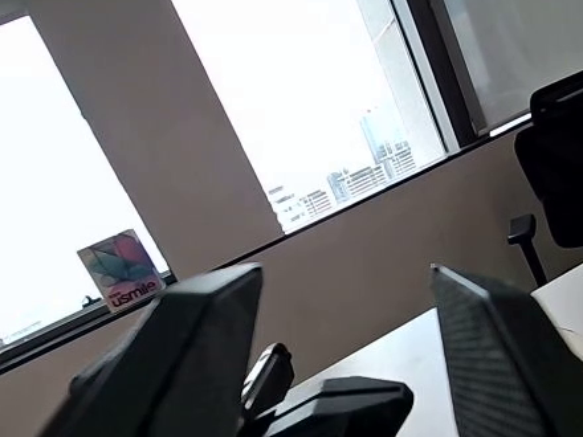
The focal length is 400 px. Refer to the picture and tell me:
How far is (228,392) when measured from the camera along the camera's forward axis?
0.279ft

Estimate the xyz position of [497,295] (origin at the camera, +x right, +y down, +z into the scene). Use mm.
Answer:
(39, 14, 71)

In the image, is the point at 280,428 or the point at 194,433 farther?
the point at 280,428

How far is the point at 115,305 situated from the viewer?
1745mm

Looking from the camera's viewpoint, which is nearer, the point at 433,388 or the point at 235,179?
the point at 433,388

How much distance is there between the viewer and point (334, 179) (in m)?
2.044

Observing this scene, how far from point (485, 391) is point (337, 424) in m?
0.063

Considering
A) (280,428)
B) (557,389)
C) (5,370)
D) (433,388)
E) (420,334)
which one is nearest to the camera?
(557,389)

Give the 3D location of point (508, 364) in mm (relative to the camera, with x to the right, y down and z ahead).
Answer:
(35, 24, 60)

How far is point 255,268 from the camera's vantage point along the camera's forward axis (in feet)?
0.345

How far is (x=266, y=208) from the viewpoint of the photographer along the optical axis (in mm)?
1826

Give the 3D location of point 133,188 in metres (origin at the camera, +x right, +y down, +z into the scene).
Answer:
(-0.638, -0.114, 1.749)

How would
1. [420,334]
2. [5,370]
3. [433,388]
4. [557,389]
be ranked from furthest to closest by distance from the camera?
[5,370] → [420,334] → [433,388] → [557,389]

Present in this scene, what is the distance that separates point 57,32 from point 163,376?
199.9cm

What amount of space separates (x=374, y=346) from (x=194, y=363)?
823mm

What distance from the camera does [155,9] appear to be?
1.778m

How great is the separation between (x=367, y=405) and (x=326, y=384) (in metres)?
0.019

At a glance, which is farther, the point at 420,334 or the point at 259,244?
the point at 259,244

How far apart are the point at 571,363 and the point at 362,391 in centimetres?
7.7

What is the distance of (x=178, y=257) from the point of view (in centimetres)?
176.2

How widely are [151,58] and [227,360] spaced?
6.207 ft

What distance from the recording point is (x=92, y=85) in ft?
5.701

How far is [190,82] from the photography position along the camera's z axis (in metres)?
1.794
